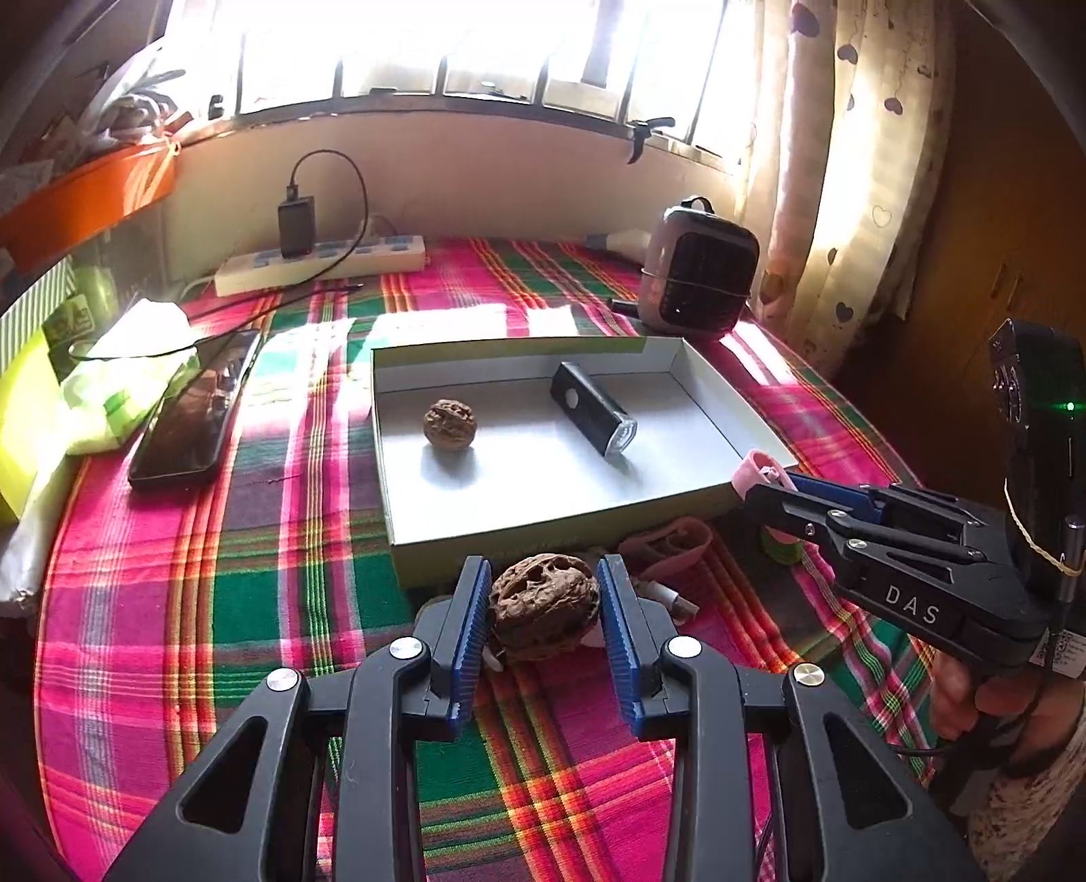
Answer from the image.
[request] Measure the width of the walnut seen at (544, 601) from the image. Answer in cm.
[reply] Probably around 3.0 cm.
